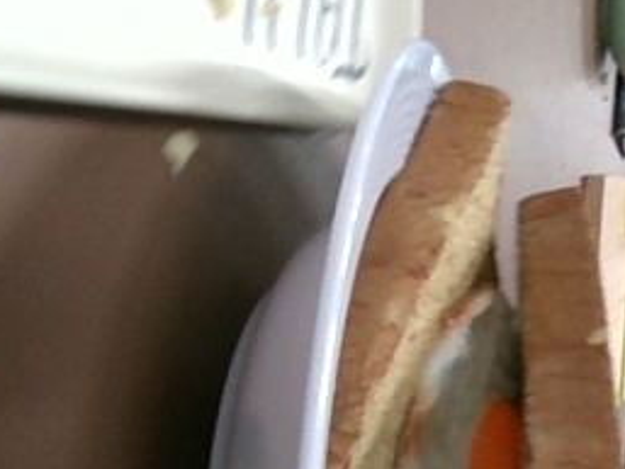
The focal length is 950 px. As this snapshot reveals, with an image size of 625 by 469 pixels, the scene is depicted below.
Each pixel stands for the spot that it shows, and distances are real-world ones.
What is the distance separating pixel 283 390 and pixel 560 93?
1.688ft

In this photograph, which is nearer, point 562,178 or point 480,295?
point 480,295

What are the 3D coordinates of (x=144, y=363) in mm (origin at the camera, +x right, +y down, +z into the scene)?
(-33, 26, 189)

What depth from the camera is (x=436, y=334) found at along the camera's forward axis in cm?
20.6

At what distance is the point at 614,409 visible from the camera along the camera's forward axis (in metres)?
0.186

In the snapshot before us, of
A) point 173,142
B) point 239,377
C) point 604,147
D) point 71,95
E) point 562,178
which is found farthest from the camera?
point 604,147

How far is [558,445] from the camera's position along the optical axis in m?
0.181

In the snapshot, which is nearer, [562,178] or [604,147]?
[562,178]

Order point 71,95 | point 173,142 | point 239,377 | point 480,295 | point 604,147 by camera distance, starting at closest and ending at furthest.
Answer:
point 71,95 < point 239,377 < point 173,142 < point 480,295 < point 604,147

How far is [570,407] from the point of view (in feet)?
0.616

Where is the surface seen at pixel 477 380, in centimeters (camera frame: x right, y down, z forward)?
(3.9, 3.5, 21.9)

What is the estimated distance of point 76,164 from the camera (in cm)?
17.0

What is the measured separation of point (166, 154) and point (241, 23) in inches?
1.70

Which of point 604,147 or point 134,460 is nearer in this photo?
point 134,460

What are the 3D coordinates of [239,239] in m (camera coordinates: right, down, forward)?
(-0.017, 0.002, 0.225)

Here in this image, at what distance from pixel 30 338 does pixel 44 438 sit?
0.059 feet

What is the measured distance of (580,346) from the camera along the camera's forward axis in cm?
19.9

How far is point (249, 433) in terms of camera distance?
0.168 meters

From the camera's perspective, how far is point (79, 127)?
6.73 inches

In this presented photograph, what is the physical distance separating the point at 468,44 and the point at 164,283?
0.837ft

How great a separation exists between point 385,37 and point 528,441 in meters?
0.157

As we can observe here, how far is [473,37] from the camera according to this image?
1.381 ft

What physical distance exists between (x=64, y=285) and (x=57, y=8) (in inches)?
1.82
